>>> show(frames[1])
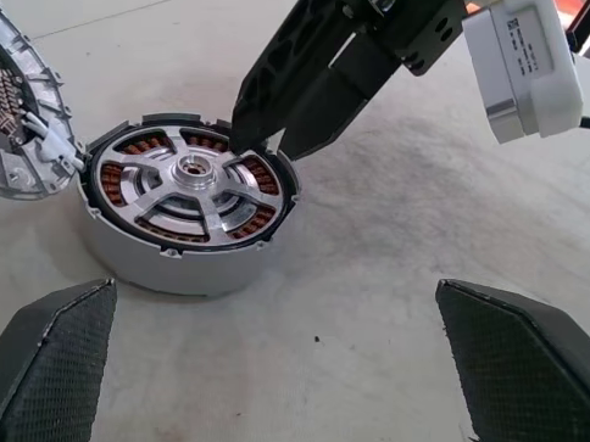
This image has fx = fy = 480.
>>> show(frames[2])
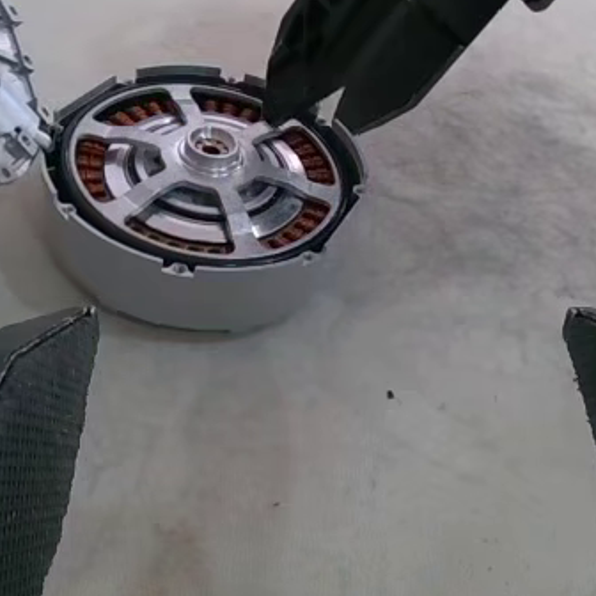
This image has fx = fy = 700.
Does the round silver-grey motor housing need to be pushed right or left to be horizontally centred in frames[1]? right
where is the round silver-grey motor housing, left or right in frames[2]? left
